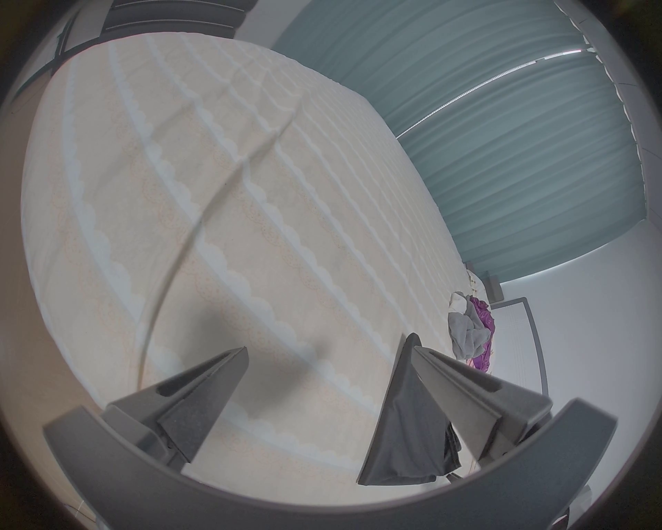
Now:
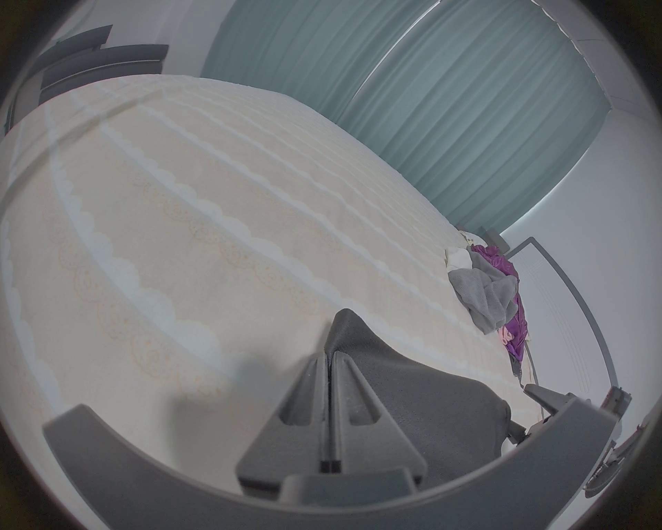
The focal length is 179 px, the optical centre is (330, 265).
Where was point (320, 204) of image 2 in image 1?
[403, 265]
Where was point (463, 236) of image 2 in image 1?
[469, 276]
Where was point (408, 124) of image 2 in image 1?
[459, 163]
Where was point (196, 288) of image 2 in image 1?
[375, 317]
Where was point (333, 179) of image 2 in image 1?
[406, 238]
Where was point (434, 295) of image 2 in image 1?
[437, 327]
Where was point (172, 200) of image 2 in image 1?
[358, 265]
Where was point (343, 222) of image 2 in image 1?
[410, 278]
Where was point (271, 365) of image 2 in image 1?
[391, 348]
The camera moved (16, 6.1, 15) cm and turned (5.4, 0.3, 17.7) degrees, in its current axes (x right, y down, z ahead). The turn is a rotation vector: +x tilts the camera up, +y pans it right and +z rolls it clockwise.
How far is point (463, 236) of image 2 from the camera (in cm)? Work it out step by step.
In image 1: (469, 276)
Lens distortion: too large to triangulate
Depth by eye: about 110.3 cm
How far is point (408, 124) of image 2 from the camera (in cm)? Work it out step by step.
In image 1: (459, 163)
Lens distortion: too large to triangulate
Depth by eye: about 101.9 cm
